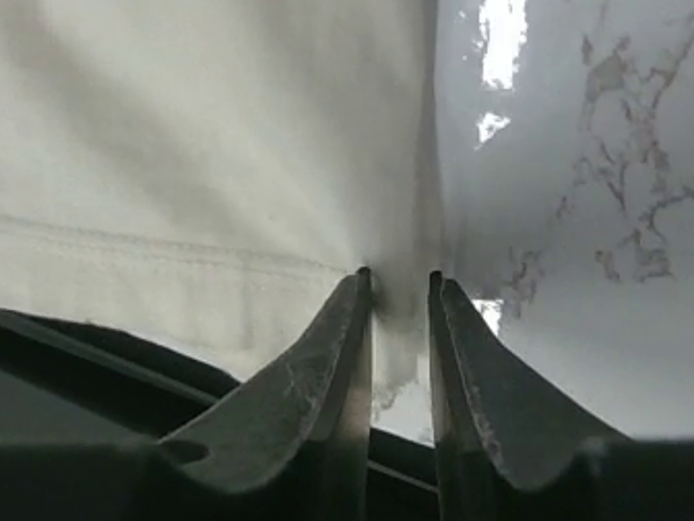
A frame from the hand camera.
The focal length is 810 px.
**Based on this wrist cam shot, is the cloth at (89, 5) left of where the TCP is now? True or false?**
true

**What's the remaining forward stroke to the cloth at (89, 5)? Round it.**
roughly 5 centimetres

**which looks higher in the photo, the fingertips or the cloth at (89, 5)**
the cloth at (89, 5)

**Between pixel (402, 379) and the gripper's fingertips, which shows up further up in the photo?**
the gripper's fingertips

